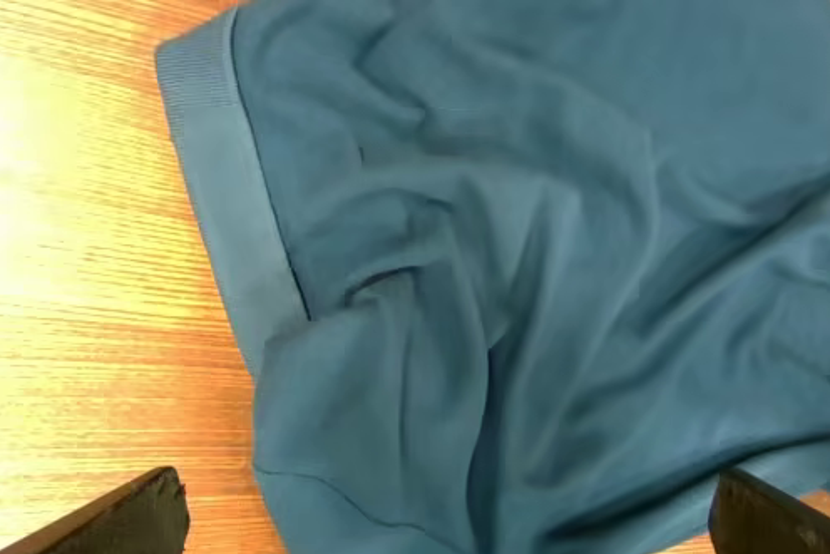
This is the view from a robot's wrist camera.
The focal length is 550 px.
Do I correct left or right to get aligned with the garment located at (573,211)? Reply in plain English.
For alignment with the garment, the direction of travel is right.
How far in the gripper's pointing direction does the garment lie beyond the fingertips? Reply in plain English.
Ignoring sideways offset, the garment is ahead of the fingertips along the gripper's axis by 216 millimetres.
